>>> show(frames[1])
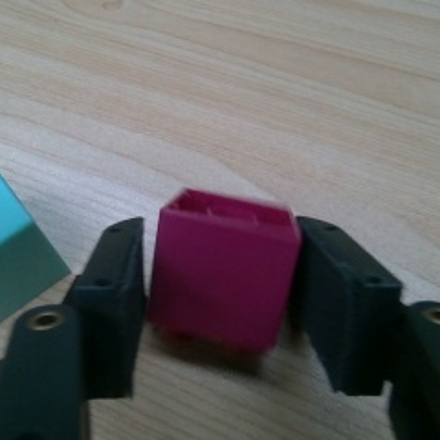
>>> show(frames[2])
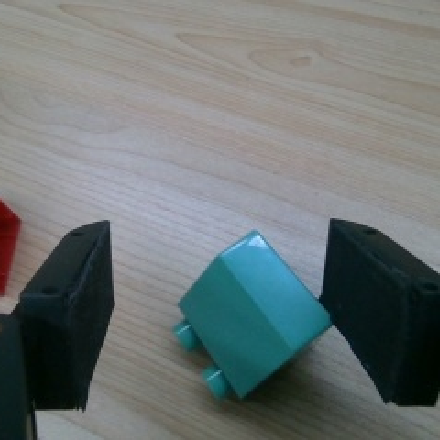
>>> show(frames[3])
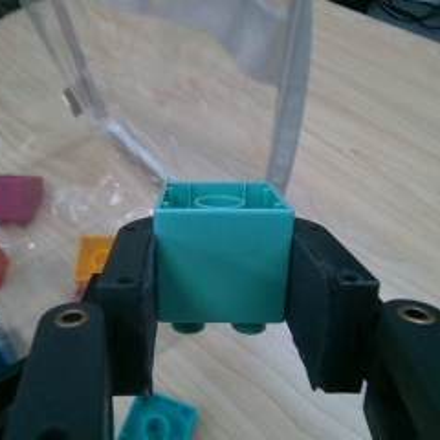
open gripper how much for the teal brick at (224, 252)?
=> About 2.9 cm, judging by the image.
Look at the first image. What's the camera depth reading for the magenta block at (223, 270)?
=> Somewhere near 8.2 cm.
